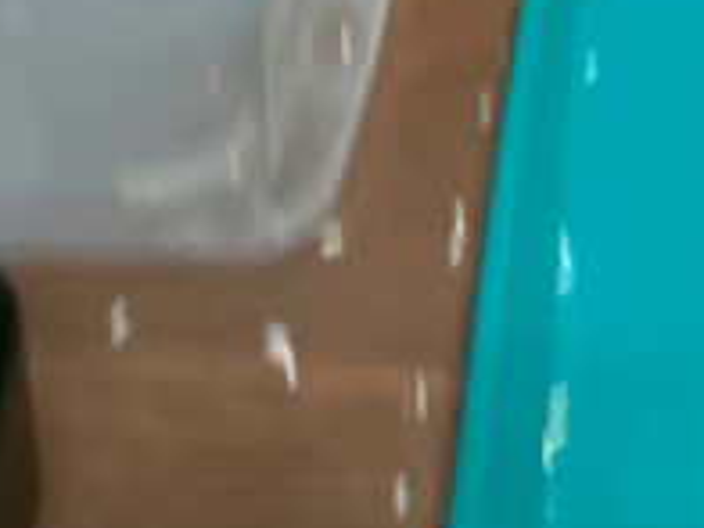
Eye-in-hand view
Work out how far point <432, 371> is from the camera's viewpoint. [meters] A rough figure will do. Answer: Estimated at 0.26 metres.
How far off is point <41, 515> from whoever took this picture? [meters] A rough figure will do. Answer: 0.25 metres from the camera.
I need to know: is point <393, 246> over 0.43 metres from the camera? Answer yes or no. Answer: No.
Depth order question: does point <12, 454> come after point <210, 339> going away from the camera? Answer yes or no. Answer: No.
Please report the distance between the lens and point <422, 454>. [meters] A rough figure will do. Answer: Its depth is about 0.24 metres.
